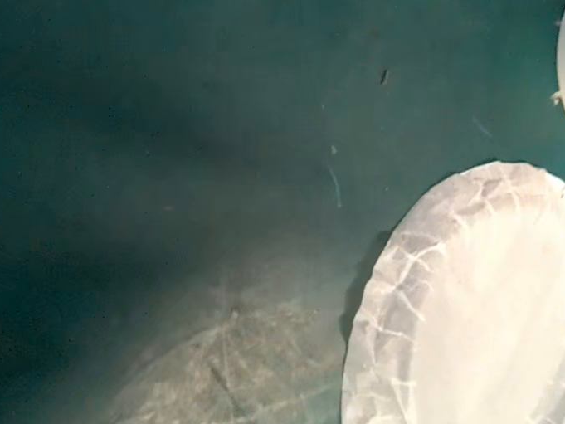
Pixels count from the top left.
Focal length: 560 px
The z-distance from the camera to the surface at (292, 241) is 5.5 inches.
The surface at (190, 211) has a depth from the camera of 5.1 inches.
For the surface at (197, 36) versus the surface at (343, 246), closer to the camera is the surface at (197, 36).
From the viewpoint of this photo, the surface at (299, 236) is 5.6 inches away.
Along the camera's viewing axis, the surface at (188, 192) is 5.0 inches out.
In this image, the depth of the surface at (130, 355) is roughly 5.1 inches.
